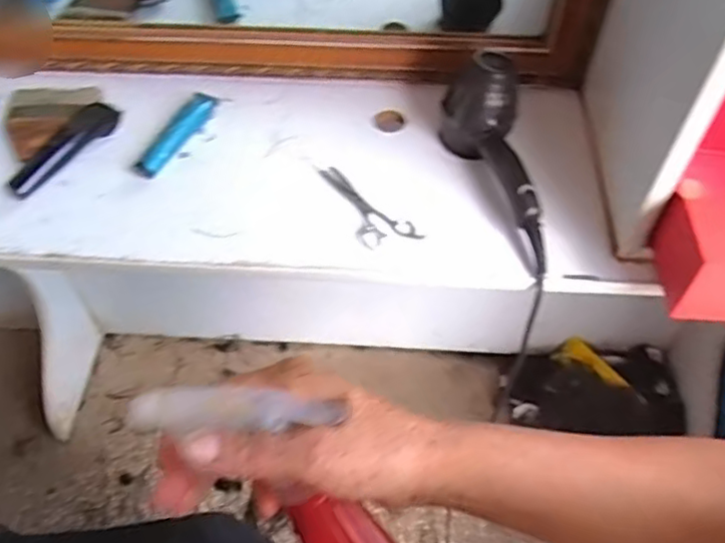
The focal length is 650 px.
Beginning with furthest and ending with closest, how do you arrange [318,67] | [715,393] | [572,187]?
[715,393]
[318,67]
[572,187]

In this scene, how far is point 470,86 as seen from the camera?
0.782 meters

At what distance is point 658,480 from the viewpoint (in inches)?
11.96

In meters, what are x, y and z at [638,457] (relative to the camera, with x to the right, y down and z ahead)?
(0.132, 0.089, 0.311)

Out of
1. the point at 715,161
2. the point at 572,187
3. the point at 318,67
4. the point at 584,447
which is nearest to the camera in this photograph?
the point at 584,447

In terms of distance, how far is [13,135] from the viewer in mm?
848

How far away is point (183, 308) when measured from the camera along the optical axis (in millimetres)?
1462

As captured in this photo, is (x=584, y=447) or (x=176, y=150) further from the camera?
(x=176, y=150)

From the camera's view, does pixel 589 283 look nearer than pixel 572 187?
Yes

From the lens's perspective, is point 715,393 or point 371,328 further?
point 371,328

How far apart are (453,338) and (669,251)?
80.7 centimetres

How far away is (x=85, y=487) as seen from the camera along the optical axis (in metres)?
1.229

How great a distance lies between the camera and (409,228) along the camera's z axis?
0.770 meters

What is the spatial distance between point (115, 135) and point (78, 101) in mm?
87

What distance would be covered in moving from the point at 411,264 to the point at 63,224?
41.5cm

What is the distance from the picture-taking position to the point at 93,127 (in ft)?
2.792

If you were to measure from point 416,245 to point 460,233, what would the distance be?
54 millimetres

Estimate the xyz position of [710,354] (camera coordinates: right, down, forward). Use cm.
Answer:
(67.5, 16.1, 126.4)

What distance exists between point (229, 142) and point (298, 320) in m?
0.702

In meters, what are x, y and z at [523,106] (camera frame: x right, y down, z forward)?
(0.213, -0.218, 0.863)

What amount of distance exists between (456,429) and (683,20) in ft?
1.735

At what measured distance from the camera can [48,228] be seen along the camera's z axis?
0.777 m

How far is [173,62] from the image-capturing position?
0.932 meters
